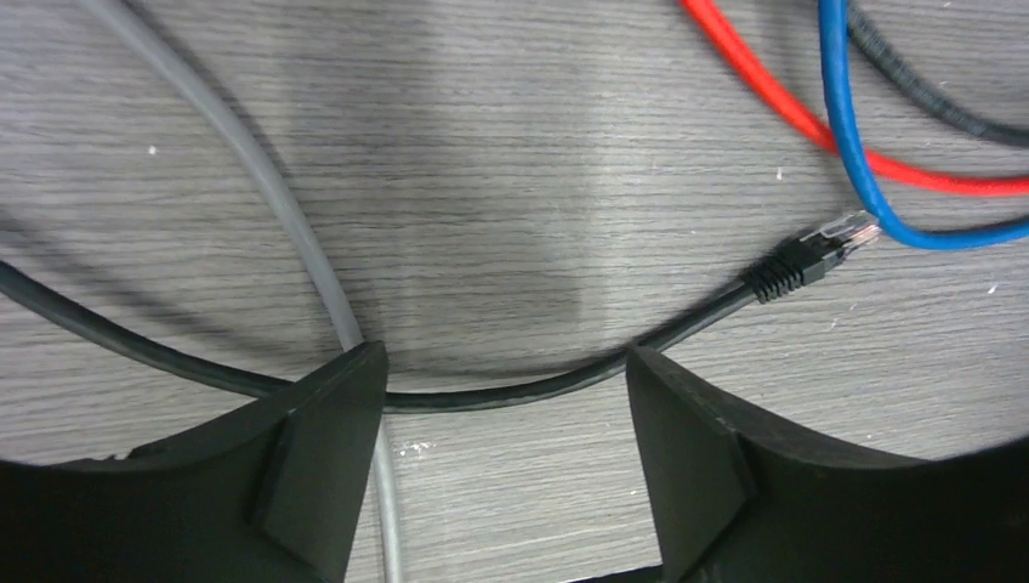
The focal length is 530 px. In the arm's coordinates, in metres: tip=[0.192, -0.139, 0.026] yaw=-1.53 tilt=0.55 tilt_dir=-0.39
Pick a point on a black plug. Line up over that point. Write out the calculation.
Black plug: pixel (816, 253)
Spot straight below the gripper: (491, 333)
Gap right in the image ≈ 0.109 m
Gap up in the image ≈ 0.021 m
Image right, in the arm's axes = (cos(yaw), sin(yaw)) = (cos(-1.53), sin(-1.53)) = (0.041, -0.999)
Image up, in the arm's axes = (-sin(yaw), cos(yaw)) = (0.999, 0.041)
Move = gap right * image right + gap up * image up = 0.109 * (0.041, -0.999) + 0.021 * (0.999, 0.041) = (0.025, -0.108) m
Goal = tip + move = (0.192, -0.139) + (0.025, -0.108) = (0.217, -0.247) m
Distance to move = sqrt(0.025^2 + (-0.108)^2) = 0.111 m
Lined up before moving (within 0.02 m)? 0.111 >= 0.02, so no
